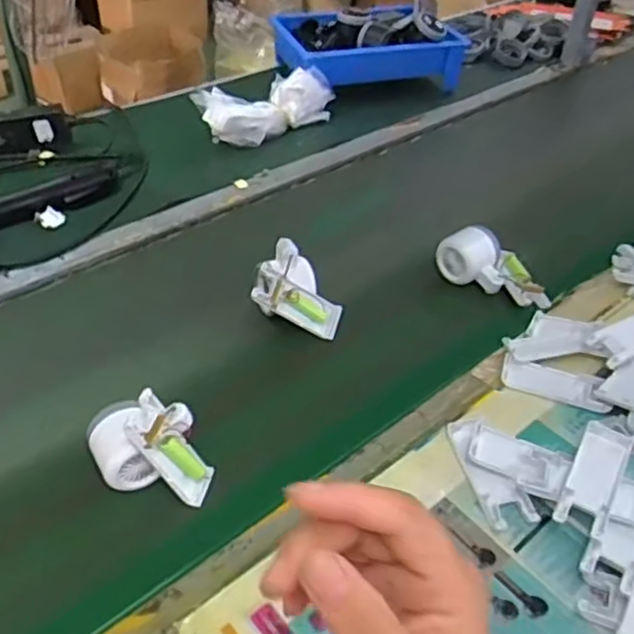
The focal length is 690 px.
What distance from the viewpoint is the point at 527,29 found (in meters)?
1.36

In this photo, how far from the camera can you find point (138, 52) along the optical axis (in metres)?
2.65

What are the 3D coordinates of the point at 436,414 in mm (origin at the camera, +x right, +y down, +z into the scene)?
(112, 91, 639)

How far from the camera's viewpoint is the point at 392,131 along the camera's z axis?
1.09 metres

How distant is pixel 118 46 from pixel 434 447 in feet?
8.33

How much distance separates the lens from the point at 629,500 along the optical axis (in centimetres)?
54.7

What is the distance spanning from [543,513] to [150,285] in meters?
0.50

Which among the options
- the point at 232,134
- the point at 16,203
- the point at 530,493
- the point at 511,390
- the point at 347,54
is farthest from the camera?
the point at 347,54

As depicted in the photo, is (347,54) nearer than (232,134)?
No

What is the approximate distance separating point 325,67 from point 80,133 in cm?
41.1

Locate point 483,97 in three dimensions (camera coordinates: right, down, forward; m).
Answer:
(0.295, -0.388, 1.211)

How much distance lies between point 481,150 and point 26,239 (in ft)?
2.21

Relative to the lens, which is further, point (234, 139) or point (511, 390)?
point (234, 139)

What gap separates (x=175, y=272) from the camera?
2.701 feet

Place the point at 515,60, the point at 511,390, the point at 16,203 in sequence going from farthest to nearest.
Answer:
the point at 515,60 → the point at 16,203 → the point at 511,390

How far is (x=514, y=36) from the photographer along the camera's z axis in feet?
4.46

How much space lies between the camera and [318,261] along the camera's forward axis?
0.79 meters

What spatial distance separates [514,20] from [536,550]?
117.4 centimetres

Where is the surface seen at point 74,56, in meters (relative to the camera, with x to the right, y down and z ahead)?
(-0.922, -0.992, 2.620)

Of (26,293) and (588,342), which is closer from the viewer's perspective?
(588,342)

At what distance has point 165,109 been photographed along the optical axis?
112.0cm

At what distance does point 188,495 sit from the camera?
1.878ft

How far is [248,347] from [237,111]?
44.1 cm
